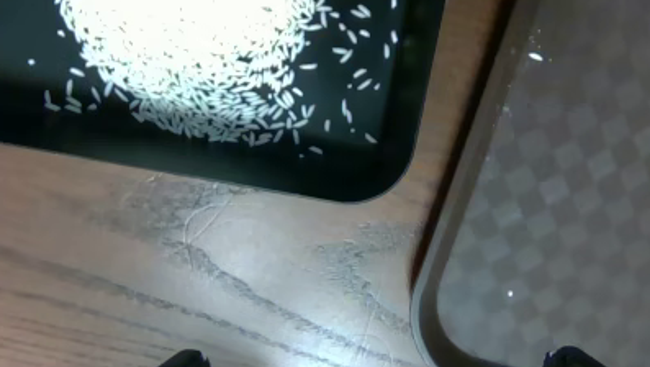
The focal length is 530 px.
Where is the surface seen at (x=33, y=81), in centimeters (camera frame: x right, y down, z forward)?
(-12.3, -4.3, 23.8)

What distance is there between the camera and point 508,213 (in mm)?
246

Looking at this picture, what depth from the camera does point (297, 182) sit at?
9.29 inches

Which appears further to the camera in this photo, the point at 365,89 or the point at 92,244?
the point at 92,244

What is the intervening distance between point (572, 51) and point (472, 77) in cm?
4.7

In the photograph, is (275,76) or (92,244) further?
(92,244)

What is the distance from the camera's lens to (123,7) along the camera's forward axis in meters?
0.230

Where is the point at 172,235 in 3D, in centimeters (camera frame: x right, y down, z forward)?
(-7.0, 2.4, 25.5)

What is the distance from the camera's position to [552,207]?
246 millimetres

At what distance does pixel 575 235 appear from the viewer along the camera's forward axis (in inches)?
9.77

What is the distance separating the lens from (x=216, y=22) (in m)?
0.231

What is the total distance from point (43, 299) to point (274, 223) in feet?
0.378

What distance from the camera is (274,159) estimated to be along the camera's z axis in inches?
9.57

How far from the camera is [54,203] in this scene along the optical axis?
0.828 feet

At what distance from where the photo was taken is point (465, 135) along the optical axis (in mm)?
242

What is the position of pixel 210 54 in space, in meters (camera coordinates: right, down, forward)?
(-0.048, -0.055, 0.234)

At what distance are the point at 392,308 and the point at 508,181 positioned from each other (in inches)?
3.31

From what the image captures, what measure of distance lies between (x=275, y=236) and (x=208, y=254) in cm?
3.3

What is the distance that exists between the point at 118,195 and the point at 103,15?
0.257ft

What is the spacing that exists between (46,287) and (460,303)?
0.197 metres
